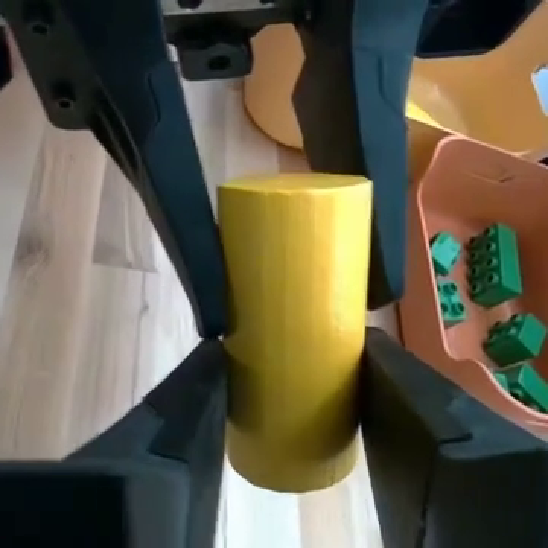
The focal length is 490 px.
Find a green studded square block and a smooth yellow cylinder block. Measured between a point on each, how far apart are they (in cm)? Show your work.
Green studded square block: pixel (443, 245), depth ≈ 37.4 cm
Smooth yellow cylinder block: pixel (296, 218), depth ≈ 8.5 cm
Difference in the image plane ≈ 15.3 cm
Depth difference = 37.4 - 8.5 = 28.9 cm
Distance = √(difference in the image plane² + depth difference²) = √(15.3² + 28.9²) = 32.7 cm
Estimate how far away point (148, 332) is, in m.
0.293
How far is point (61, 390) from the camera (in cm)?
26.1
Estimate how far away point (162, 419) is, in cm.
7.0
